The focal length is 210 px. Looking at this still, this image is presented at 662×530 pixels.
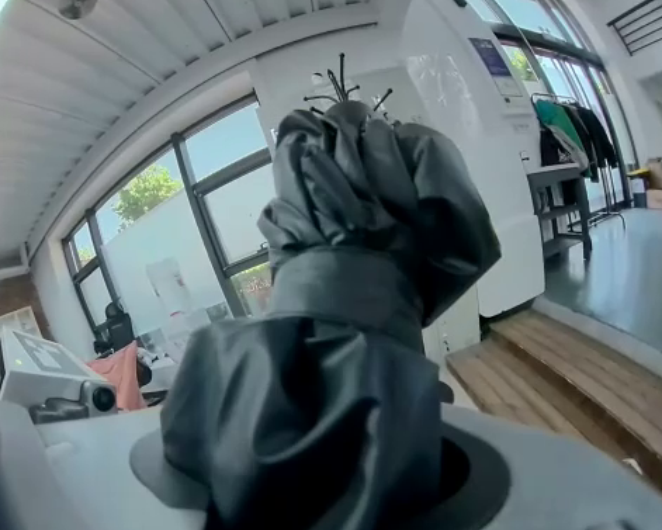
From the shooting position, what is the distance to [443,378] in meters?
1.070

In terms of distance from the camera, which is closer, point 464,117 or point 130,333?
point 464,117

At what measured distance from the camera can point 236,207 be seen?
1789 mm

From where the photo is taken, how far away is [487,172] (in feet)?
3.267

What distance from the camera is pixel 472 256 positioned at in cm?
10.6

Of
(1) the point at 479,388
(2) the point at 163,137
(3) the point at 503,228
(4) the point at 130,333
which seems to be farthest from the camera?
(2) the point at 163,137

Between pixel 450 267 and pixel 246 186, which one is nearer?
pixel 450 267

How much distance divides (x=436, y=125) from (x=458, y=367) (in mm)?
1352

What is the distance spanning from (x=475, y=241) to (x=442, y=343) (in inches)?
51.37

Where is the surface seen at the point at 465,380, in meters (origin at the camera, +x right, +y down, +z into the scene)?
(0.719, 0.581, 0.915)

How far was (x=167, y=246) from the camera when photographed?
1.816 metres

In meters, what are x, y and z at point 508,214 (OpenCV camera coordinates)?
(0.991, -0.306, 1.011)

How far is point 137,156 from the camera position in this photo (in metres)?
1.598

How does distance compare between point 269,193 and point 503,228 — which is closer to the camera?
point 503,228

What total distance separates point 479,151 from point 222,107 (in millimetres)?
2100

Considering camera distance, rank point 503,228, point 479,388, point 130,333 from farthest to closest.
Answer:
point 130,333
point 503,228
point 479,388

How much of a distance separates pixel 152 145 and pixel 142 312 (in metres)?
1.859

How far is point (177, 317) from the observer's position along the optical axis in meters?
1.324

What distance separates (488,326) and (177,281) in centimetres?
221.1

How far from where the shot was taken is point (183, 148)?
67.08 inches

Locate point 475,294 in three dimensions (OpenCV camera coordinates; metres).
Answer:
(0.857, 0.155, 1.121)

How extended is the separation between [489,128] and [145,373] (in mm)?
3253

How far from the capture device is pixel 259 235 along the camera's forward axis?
5.967 ft
